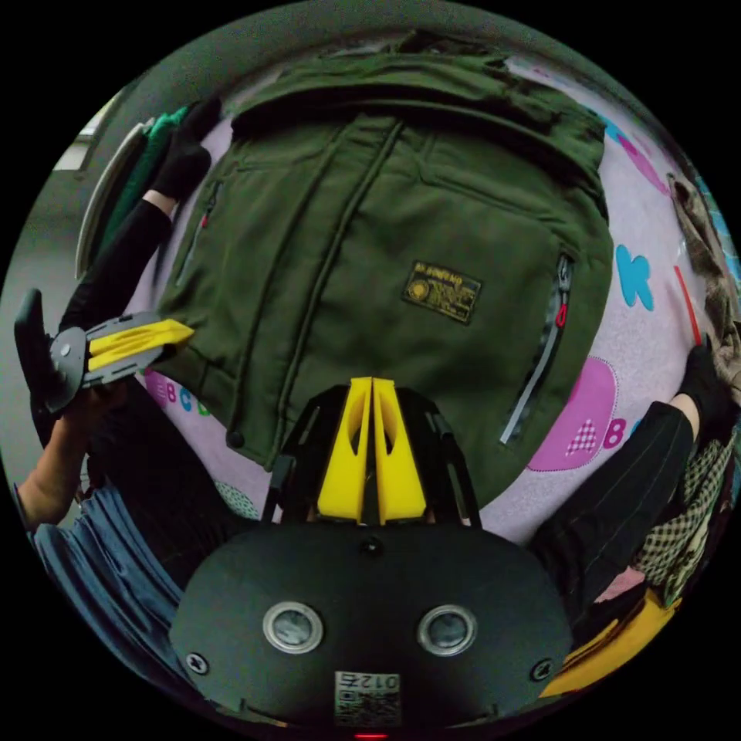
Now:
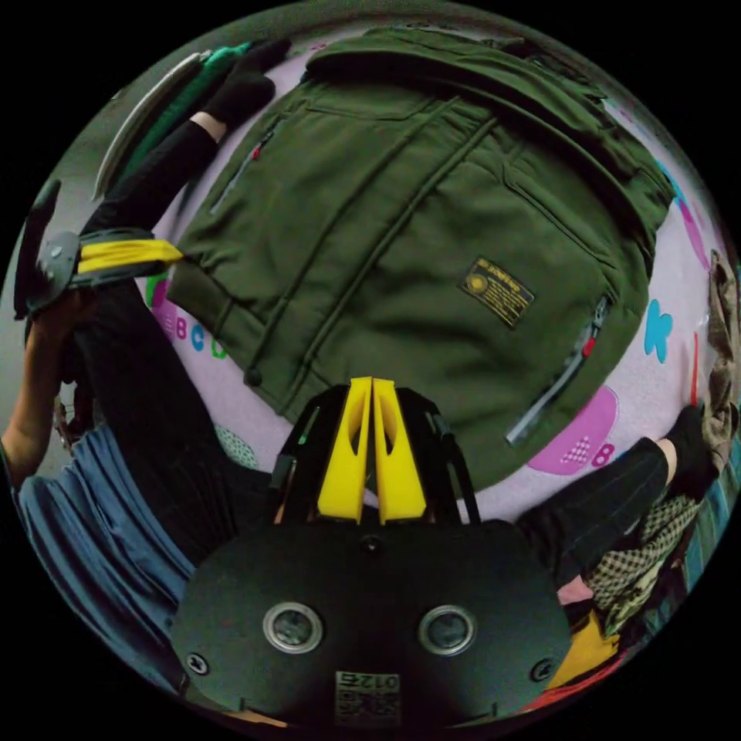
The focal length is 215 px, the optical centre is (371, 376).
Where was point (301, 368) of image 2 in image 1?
[279, 419]
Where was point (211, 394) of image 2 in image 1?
[209, 455]
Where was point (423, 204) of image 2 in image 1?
[349, 229]
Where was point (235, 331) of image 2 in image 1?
[214, 390]
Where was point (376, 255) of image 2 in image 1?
[317, 291]
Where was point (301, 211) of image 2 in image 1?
[247, 267]
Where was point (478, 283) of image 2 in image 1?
[420, 289]
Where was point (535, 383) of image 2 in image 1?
[513, 373]
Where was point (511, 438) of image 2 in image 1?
[504, 439]
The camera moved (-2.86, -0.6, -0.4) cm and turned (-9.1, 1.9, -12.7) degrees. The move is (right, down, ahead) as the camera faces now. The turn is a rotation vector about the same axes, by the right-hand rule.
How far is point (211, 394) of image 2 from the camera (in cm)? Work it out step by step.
Same point in image 1: (209, 455)
Lens distortion: too large to triangulate
Depth ≈ 23.2 cm
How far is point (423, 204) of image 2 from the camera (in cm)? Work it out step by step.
Same point in image 1: (349, 229)
Lens distortion: too large to triangulate
Depth ≈ 11.6 cm
